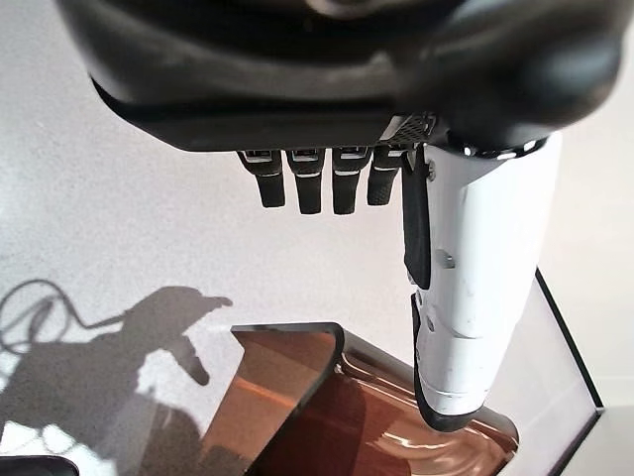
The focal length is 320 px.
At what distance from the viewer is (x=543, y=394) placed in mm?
1146

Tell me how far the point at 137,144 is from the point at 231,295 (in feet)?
1.15

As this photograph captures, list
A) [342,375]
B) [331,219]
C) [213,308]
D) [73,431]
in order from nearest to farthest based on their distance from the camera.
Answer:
1. [342,375]
2. [73,431]
3. [213,308]
4. [331,219]

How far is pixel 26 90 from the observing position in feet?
1.80

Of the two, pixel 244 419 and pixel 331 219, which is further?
pixel 331 219

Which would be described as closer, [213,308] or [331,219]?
[213,308]

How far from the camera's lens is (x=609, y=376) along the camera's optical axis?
1295 mm

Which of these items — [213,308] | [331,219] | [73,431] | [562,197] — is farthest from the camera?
[562,197]

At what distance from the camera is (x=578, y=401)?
1.27 m

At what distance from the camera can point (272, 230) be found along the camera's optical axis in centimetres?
72.5

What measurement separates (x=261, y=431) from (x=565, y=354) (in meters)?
1.42

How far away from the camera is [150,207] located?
0.59 m

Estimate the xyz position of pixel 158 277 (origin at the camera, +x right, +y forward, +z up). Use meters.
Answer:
(-0.289, 0.549, -0.076)

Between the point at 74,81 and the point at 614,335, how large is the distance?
189.1 centimetres

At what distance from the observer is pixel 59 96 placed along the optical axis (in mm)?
578

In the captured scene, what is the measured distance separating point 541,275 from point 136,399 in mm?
1593

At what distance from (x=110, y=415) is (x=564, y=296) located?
163.8 cm

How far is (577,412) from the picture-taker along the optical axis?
1236mm

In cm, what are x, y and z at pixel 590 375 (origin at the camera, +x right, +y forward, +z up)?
(114.1, 135.3, -61.0)

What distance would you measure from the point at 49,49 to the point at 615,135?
5.356 feet

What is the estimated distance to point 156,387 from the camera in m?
0.48

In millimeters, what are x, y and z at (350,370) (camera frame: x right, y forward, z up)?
(21, 270, -116)

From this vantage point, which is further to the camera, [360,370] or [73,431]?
[73,431]
